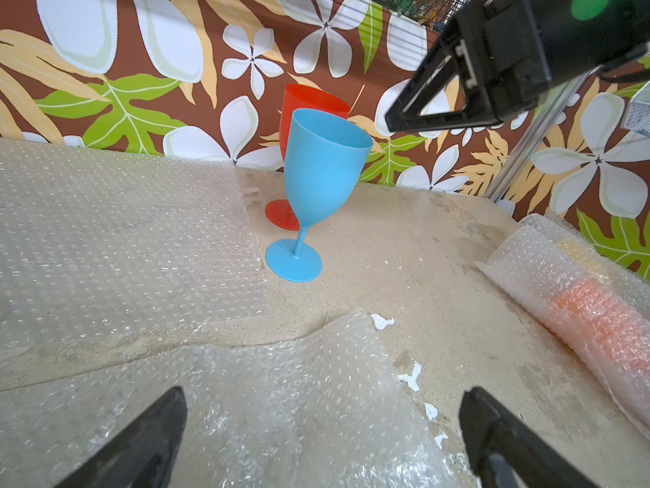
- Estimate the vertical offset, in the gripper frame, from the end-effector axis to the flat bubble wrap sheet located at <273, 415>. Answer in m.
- Move 0.132 m down.
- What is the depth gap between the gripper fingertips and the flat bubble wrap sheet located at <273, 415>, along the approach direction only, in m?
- 0.084 m more.
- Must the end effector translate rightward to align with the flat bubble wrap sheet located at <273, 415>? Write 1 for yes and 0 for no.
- 0
